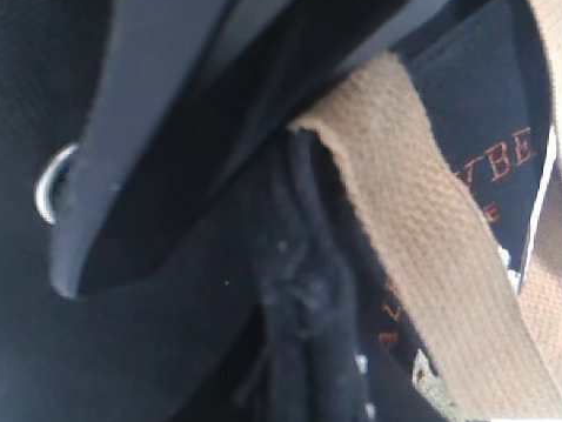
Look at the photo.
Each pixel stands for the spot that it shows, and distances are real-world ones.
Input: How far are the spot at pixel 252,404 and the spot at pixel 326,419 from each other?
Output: 10 mm
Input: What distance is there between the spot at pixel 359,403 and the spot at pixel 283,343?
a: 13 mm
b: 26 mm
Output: a: 13 mm
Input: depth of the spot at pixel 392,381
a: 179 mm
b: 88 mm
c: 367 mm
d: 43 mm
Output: b: 88 mm
